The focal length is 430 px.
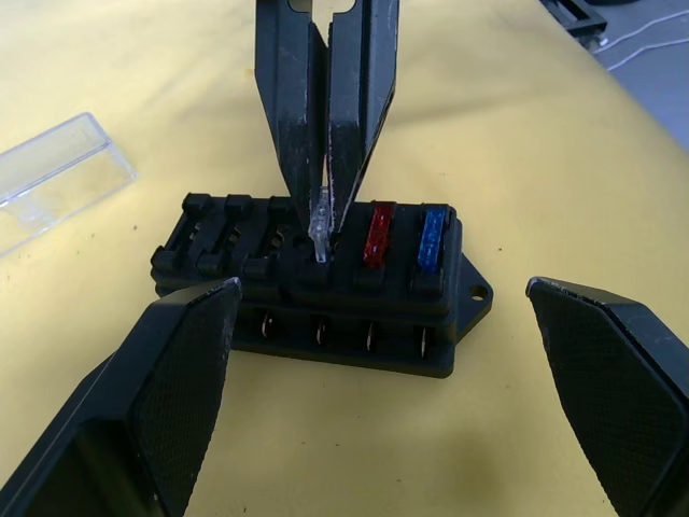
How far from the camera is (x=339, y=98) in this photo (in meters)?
0.099

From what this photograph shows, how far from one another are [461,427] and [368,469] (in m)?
0.028

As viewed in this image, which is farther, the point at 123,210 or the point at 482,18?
the point at 482,18

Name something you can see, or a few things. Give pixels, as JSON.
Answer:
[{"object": "clear cover", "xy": [55, 177]}, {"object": "clear fuse", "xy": [319, 228]}]

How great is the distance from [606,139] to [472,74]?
73 mm

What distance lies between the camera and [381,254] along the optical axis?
12.2 cm

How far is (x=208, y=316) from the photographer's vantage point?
8.1cm

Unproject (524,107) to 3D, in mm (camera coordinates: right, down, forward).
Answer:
(83, -70, 194)

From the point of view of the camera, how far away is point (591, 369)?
77 mm

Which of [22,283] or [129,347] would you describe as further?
[22,283]

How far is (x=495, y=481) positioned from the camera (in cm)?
10.7

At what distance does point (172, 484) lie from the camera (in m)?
0.067

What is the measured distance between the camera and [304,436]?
12.3 centimetres

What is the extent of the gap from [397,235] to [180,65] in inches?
8.10

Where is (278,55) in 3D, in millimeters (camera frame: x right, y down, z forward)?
(-16, -48, 99)

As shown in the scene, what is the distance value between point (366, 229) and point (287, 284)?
0.095ft

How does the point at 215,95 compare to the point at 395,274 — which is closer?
the point at 395,274

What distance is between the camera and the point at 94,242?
18.1 cm
